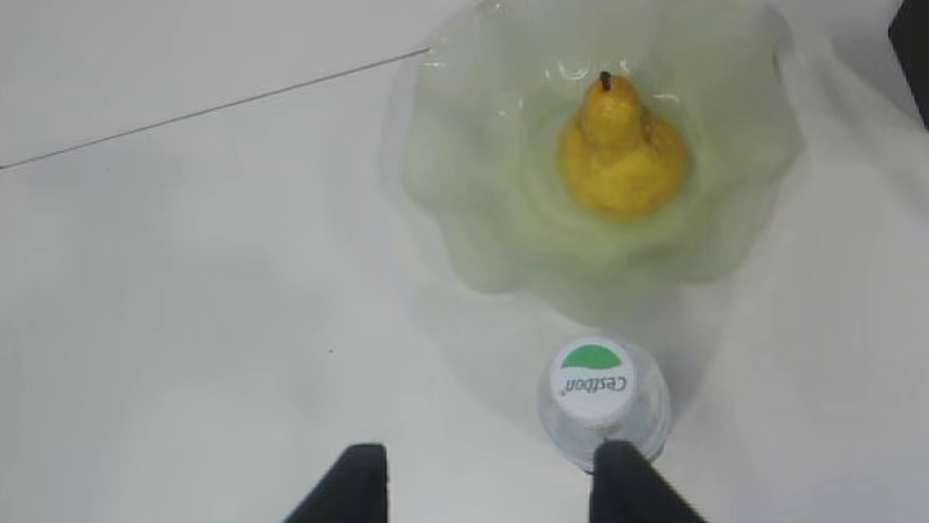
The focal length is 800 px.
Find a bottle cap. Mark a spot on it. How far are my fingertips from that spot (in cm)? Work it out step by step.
Where the fingertips would meet: pixel (486, 500), depth: about 12.0 cm
Bottle cap: pixel (591, 372), depth: about 29.0 cm
Forward = object depth - fingertip depth = 29.0 - 12.0 = 17.0 cm
Right of the fingertips: about 4.1 cm
Down from the fingertips: about -0.2 cm
Straight-line distance = sqrt(forward^2 + right^2 + down^2) = sqrt(17.0^2 + 4.1^2 + (-0.2)^2) = 17.5 cm
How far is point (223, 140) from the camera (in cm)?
55.7
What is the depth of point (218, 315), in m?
0.52
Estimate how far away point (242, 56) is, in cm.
57.3
